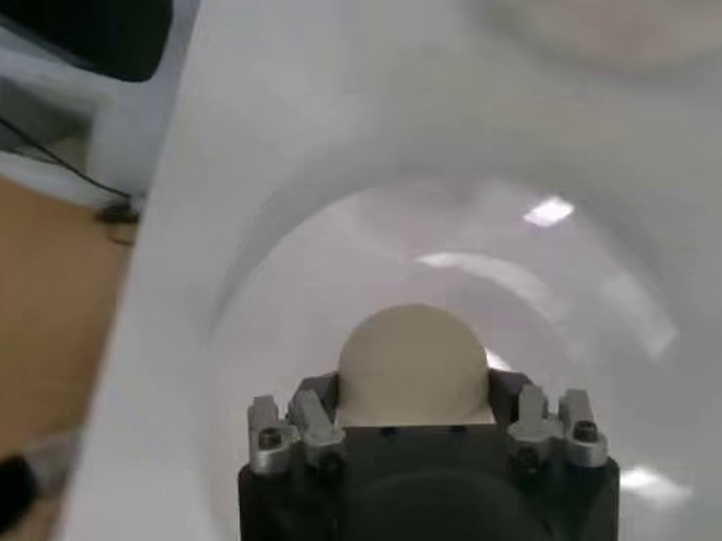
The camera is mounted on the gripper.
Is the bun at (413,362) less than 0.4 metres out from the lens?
Yes
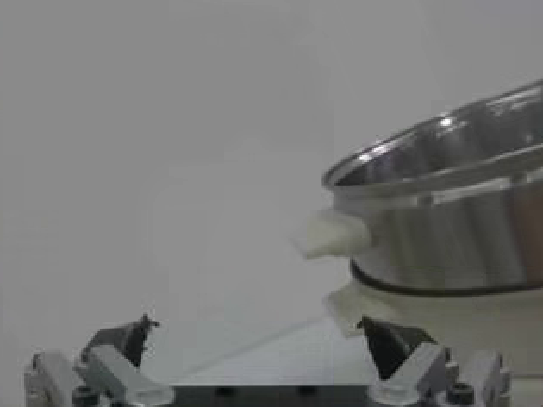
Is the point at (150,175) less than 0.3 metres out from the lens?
No
